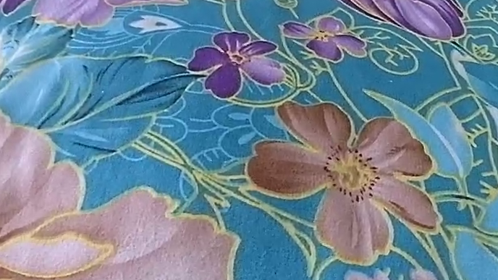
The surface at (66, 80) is 0.0 cm above the table.
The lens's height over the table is 13.8 cm.
